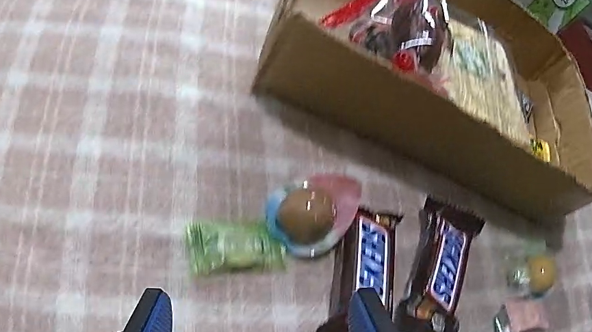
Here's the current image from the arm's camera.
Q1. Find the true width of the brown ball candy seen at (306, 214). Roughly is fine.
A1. The brown ball candy seen at (306, 214): about 28 mm.

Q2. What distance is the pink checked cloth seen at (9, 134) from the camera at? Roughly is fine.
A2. I'd estimate 184 mm.

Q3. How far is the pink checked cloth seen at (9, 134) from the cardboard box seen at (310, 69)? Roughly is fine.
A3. Roughly 158 mm in a straight line.

